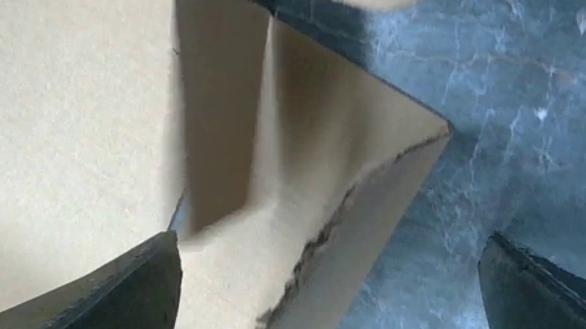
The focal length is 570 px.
| end effector advance needed to reach the box at 35,67 | 7.8 cm |
| hand lateral shift for the box at 35,67 | left 10.7 cm |
